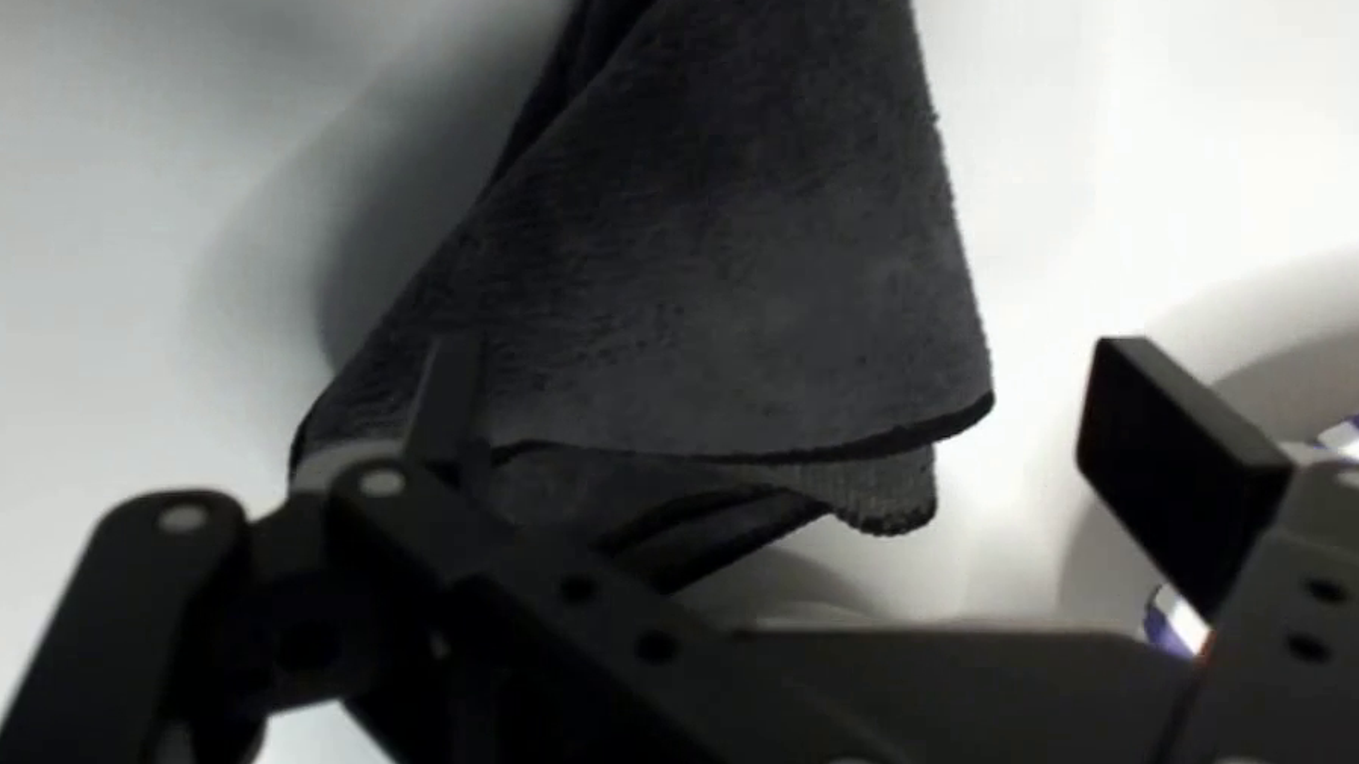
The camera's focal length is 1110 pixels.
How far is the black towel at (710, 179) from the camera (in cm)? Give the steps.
Actual size ≈ 9.9 cm
Edge pixels: (538, 85), (980, 326)
Size in pixels = √((980 − 538)² + (326 − 85)²) = 503 px
Depth = focal length × actual size ÷ size in pixels = 1110 × 9.9 ÷ 503 = 21.8 cm
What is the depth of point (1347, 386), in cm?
25.2
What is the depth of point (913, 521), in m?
0.25
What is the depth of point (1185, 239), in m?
0.24
